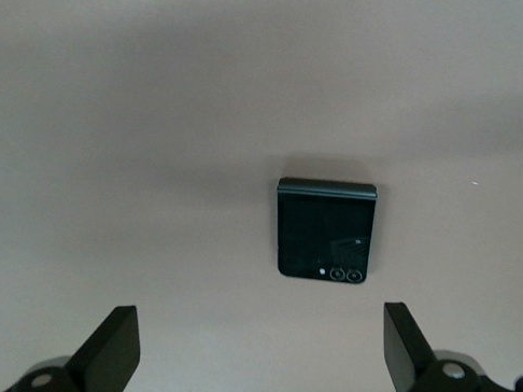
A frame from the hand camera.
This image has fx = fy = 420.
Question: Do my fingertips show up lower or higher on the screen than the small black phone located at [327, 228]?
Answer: In the frame, the fingertips appear lower than the small black phone located at [327, 228].

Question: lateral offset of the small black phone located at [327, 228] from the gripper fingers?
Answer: About 4.1 centimetres to the right.

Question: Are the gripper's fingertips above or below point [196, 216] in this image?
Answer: In the image, the gripper's fingertips are below point [196, 216].

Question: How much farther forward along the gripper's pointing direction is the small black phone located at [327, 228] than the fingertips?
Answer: Something like 14.2 centimetres.

